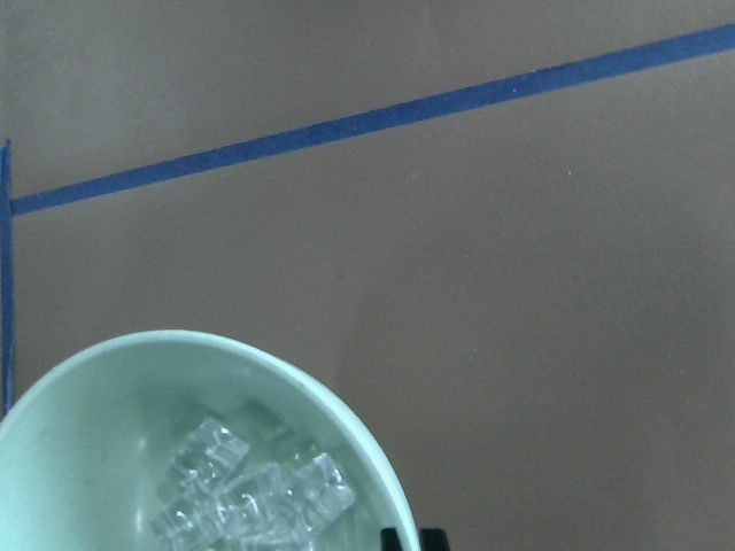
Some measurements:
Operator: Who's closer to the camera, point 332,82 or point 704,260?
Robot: point 704,260
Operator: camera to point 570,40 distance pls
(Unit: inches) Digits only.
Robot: 8.5
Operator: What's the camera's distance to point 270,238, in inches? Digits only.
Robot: 10.0
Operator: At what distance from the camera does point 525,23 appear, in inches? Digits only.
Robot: 8.8
